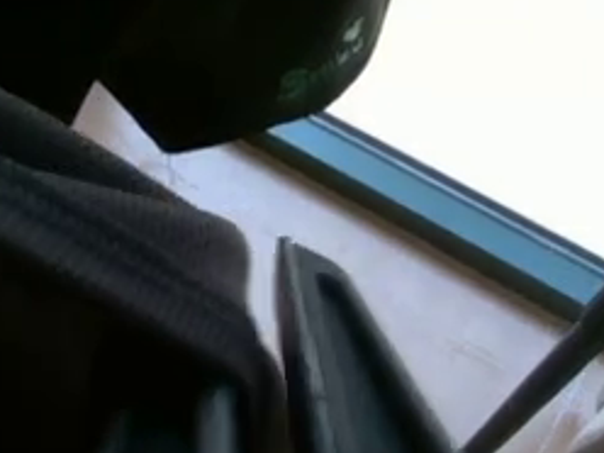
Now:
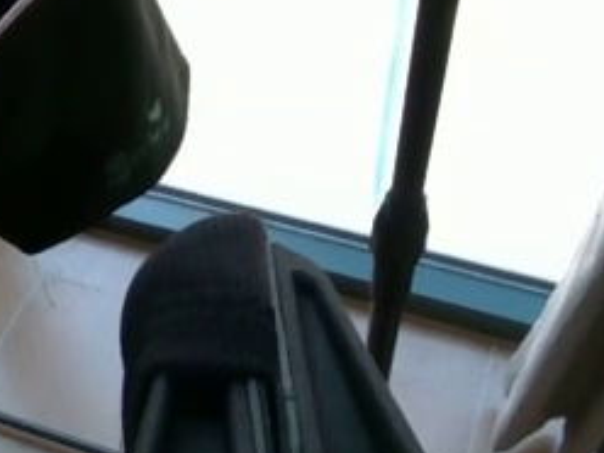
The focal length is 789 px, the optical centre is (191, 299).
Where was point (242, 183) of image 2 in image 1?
[372, 110]
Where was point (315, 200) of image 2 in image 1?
[446, 147]
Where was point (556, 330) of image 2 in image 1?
out of view
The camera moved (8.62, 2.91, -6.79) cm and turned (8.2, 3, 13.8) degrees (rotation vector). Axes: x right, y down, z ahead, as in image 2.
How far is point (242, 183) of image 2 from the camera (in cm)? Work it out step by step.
Same point in image 1: (372, 110)
Lens distortion: small
Corrected for the turn = (372, 110) rotated by (-8.2, -3, -13.8) degrees = (290, 195)
Disparity in x = 290 - 242 = 48 px
Pixels from centre = 290 - 191 = 99 px
Depth = (focal length × move right - pixels from centre × move ahead) / disparity = (789 × 8.62 - 99 × (-6.79)) / 48 = (6801.18 - (-672.21)) / 48 = 7473.39 / 48 = 155.7 cm
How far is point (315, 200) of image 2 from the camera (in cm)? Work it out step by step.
Same point in image 1: (446, 147)
Lens distortion: small
Corrected for the turn = (446, 147) rotated by (-8.2, -3, -13.8) degrees = (368, 213)
Disparity in x = 368 - 315 = 53 px
Pixels from centre = 368 - 191 = 177 px
Depth = (focal length × move right - pixels from centre × move ahead) / disparity = (789 × 8.62 - 177 × (-6.79)) / 53 = (6801.18 - (-1201.83)) / 53 = 8003.01 / 53 = 151.0 cm
